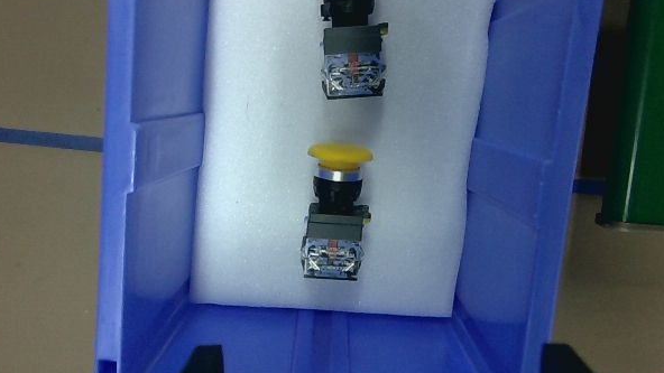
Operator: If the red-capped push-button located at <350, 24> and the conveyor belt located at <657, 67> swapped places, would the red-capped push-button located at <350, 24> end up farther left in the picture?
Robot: No
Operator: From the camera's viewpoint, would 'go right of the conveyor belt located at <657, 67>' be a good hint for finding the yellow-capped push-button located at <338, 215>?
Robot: No
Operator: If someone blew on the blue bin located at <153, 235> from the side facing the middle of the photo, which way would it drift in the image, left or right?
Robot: Left
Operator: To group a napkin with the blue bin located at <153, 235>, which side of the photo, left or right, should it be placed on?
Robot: Left
